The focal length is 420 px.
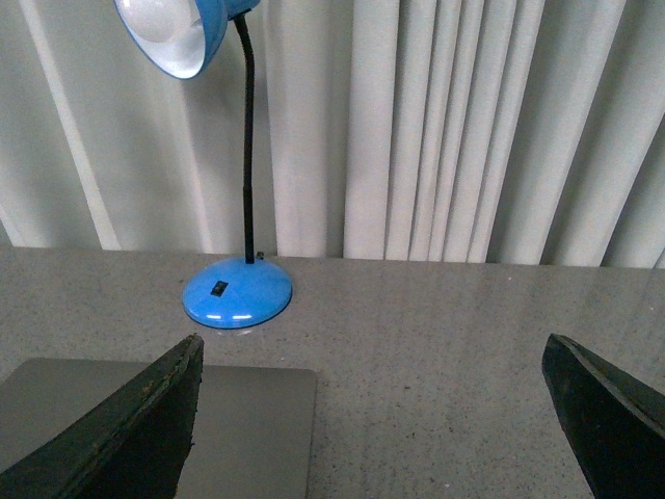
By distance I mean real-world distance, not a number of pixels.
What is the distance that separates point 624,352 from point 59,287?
0.715 meters

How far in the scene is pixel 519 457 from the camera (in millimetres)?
352

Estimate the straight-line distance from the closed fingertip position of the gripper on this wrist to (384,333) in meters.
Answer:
0.399

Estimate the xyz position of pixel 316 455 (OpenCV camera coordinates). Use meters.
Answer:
(-0.015, 0.173, 0.354)

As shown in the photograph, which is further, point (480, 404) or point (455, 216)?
point (455, 216)

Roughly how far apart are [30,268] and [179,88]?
0.351 meters

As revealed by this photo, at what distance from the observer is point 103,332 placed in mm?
485

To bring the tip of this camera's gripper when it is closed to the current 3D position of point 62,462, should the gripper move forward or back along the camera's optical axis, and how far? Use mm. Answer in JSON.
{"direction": "back", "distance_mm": 42}

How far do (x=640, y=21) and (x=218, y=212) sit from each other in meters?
0.571

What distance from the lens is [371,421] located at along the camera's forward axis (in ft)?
1.258

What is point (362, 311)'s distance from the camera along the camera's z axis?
524mm

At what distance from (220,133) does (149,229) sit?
215mm

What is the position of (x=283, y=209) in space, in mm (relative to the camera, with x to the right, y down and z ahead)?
(-72, -65, 599)

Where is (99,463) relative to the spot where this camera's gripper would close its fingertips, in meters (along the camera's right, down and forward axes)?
(-0.042, 0.008, -0.040)

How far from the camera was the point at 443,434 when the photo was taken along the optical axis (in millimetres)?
372

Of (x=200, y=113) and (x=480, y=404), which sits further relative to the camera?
(x=200, y=113)

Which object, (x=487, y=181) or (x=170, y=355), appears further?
(x=487, y=181)

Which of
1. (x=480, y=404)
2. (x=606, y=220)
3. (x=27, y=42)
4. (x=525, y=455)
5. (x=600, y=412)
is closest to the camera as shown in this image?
(x=600, y=412)

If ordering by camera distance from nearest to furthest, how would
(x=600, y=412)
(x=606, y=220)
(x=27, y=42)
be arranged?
(x=600, y=412) → (x=27, y=42) → (x=606, y=220)

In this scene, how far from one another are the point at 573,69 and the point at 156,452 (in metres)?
0.570

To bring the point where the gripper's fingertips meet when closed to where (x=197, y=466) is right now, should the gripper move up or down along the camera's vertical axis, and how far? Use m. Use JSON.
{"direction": "down", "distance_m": 0.151}

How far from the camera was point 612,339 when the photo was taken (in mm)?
483

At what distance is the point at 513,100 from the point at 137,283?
542mm

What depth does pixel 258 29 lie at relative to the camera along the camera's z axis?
0.487 metres

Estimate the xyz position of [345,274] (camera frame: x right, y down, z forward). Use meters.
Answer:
(0.017, 0.029, 0.594)

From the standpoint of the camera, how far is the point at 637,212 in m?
0.583

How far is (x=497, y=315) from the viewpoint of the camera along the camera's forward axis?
0.519 metres
